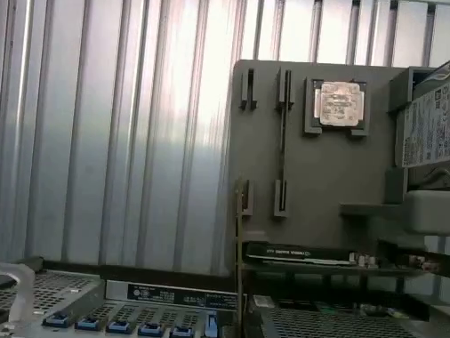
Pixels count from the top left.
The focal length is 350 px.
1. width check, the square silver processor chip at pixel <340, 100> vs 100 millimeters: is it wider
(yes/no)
no
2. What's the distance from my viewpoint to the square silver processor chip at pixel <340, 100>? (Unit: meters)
0.344 meters
